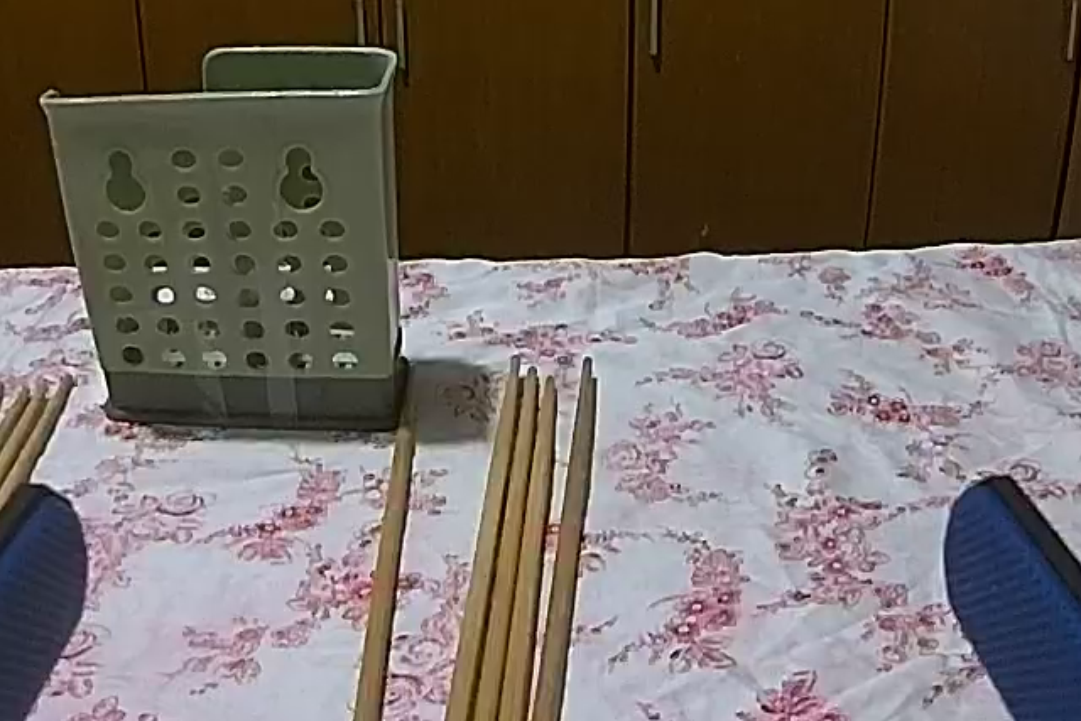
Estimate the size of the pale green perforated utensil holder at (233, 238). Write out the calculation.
True size: about 15.9 cm
Edge pixels: (218, 50), (227, 430)
Size in the image = sqrt((227 - 218)^2 + (430 - 50)^2) = 380 px
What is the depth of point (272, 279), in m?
0.39
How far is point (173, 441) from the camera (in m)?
0.40
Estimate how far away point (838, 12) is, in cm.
156.7
